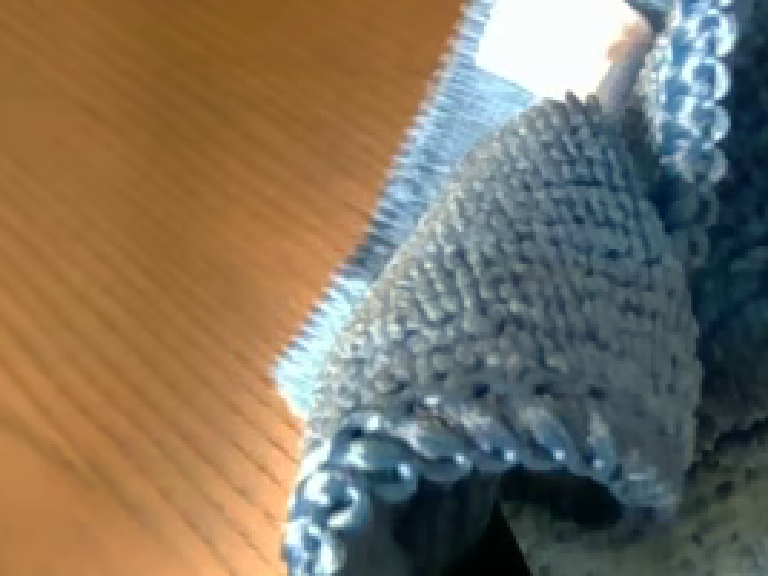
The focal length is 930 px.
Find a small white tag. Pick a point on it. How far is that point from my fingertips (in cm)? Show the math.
Where the fingertips would meet: at (402, 549), depth: about 9.5 cm
Small white tag: at (563, 30), depth: about 13.8 cm
Ahead = object depth - fingertip depth = 13.8 - 9.5 = 4.3 cm
Right of the fingertips: about 2.4 cm
Down from the fingertips: about -6.1 cm
Straight-line distance = sqrt(ahead^2 + right^2 + down^2) = sqrt(4.3^2 + 2.4^2 + (-6.1)^2) = 7.8 cm
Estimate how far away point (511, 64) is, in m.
0.14
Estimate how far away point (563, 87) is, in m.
0.14
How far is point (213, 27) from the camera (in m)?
0.21
